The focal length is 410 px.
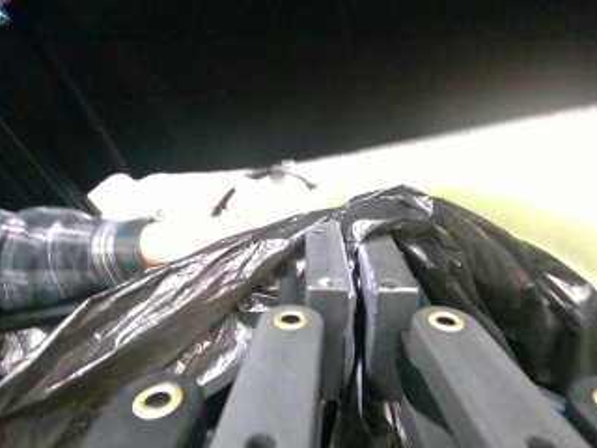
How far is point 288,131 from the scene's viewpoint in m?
1.186

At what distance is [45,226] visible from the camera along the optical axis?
0.428 m

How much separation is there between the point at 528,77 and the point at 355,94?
0.444 meters

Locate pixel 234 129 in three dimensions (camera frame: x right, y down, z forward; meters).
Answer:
(-0.189, -0.278, 1.199)

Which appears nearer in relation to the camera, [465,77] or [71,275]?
[71,275]

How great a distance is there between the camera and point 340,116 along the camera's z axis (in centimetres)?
113.5

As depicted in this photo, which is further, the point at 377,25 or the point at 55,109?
the point at 55,109

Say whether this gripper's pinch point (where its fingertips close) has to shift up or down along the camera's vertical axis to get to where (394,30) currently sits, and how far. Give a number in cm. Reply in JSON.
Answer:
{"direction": "up", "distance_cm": 47.0}

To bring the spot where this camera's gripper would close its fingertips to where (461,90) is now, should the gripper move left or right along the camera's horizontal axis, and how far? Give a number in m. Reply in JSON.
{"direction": "right", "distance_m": 0.420}

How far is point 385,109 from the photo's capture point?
3.641ft

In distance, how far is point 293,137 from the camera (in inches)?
47.21

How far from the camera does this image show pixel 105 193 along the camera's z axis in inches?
54.46

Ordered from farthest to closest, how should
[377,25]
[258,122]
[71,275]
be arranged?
[258,122] > [377,25] > [71,275]

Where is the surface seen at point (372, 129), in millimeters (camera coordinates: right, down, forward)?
(211, -269, 1157)

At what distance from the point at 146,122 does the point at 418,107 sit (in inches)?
31.25

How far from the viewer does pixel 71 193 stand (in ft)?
4.289

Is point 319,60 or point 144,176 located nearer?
point 319,60

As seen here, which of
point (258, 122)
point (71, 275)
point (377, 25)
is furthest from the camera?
point (258, 122)

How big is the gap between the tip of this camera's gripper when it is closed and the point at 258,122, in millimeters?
1109

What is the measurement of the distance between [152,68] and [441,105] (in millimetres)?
785

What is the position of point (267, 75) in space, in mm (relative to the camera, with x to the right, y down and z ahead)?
(-81, -391, 1068)

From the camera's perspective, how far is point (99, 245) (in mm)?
408

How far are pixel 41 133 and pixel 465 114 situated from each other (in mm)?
1211

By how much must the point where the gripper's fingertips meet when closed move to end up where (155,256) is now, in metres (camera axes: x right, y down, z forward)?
(-0.149, 0.023, 0.282)

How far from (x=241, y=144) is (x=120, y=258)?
34.59 inches

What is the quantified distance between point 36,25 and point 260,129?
0.624 m

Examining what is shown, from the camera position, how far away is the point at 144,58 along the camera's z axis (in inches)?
42.11
